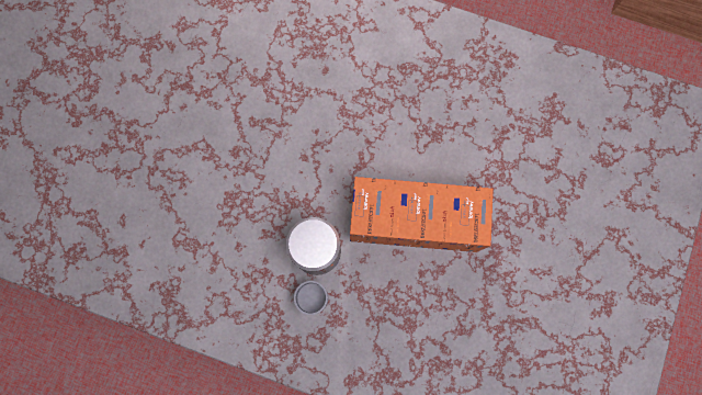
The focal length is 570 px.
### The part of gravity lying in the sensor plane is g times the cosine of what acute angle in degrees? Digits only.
79

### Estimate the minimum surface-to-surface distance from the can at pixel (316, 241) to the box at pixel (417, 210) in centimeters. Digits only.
1.6

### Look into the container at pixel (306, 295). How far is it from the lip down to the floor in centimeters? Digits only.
2.8

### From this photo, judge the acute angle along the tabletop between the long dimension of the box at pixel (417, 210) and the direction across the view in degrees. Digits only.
5

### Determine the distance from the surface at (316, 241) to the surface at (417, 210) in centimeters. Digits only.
14.9

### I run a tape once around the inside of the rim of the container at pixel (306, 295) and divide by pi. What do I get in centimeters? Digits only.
4.4

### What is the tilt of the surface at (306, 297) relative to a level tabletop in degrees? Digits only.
0

